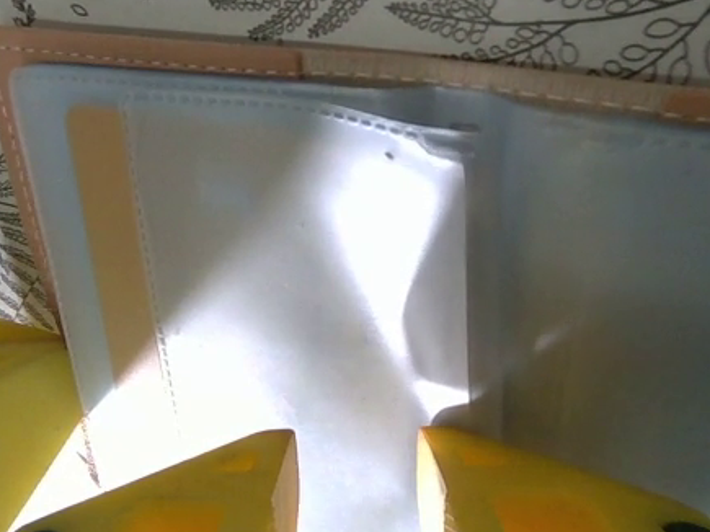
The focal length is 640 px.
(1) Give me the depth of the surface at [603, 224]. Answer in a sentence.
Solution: The distance from the camera to the surface at [603, 224] is 7.1 cm.
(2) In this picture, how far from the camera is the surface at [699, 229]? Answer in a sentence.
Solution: In camera coordinates, the surface at [699, 229] has a depth of 6.7 cm.
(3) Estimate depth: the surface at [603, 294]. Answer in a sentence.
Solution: From where the picture was taken, the surface at [603, 294] is about 7.5 cm away.
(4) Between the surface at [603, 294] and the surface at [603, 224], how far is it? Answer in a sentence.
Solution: distance from the surface at [603, 224] to the surface at [603, 294] is roughly 0.9 cm
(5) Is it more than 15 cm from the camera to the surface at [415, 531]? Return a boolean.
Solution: False
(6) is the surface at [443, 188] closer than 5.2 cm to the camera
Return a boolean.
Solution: False
